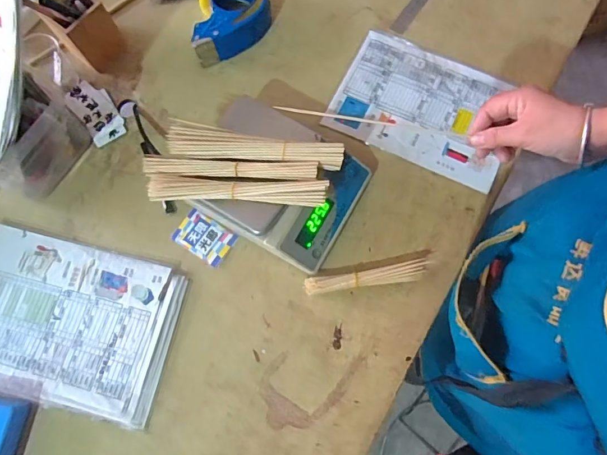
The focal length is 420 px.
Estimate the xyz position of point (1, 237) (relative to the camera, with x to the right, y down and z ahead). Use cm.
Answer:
(-47.5, 1.5, 67.2)

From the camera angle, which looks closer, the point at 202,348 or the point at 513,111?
the point at 513,111

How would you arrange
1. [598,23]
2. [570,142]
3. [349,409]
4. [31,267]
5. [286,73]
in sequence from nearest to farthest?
[570,142], [349,409], [31,267], [286,73], [598,23]

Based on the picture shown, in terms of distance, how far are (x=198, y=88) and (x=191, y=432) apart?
1.804ft

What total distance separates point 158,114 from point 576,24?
77.7 cm

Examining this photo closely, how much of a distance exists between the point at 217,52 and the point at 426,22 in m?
0.390

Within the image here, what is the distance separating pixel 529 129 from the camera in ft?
1.439

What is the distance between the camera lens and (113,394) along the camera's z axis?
1.976ft

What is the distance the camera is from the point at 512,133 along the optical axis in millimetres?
450

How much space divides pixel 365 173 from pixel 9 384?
60.4cm

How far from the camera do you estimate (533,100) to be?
44.3cm

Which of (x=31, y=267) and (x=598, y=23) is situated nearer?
(x=31, y=267)

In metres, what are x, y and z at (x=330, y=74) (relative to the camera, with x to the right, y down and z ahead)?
(0.048, -0.268, 0.732)

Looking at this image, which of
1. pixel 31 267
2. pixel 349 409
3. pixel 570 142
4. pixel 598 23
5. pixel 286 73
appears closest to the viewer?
pixel 570 142

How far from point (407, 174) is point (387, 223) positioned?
90 millimetres

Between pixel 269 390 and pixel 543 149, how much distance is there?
1.527 feet

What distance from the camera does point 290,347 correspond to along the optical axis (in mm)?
617

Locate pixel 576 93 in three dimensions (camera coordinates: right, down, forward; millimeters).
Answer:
(1093, -534, 1644)

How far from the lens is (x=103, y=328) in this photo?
0.632m

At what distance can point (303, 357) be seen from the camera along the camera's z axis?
2.015 feet

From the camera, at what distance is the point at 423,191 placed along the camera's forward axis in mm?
677

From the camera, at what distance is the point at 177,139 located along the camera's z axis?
0.599 metres
